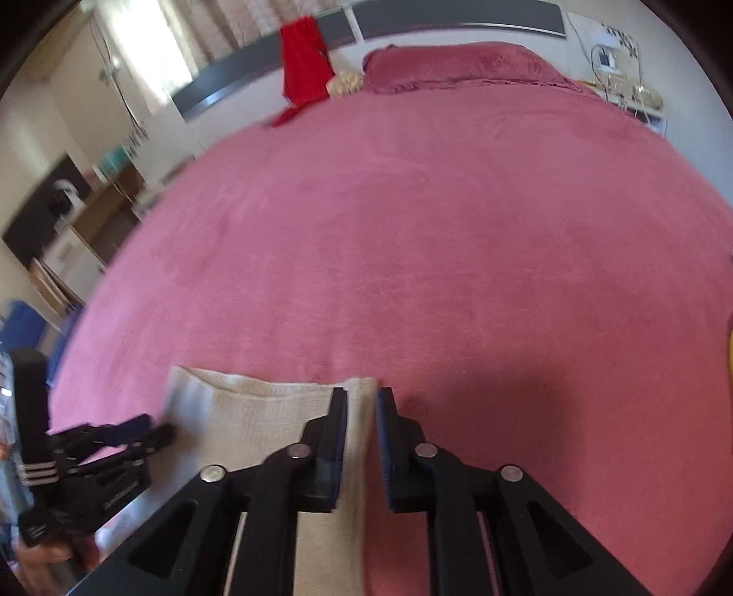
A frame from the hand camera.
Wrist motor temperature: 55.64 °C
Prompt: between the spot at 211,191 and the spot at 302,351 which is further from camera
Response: The spot at 211,191.

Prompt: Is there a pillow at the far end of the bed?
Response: Yes, there is a pillow at the far end of the bed.

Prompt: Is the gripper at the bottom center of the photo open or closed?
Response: It is nearly closed, with only a narrow gap between its fingertips.

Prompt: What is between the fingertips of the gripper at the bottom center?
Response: The edge of a beige cloth

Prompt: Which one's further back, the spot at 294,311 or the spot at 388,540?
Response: The spot at 294,311.

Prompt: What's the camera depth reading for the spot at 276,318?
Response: 220 mm.

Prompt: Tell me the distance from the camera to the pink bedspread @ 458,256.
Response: 201 mm.

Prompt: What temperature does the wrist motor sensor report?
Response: 55.64 °C

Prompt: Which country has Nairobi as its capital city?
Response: Kenya

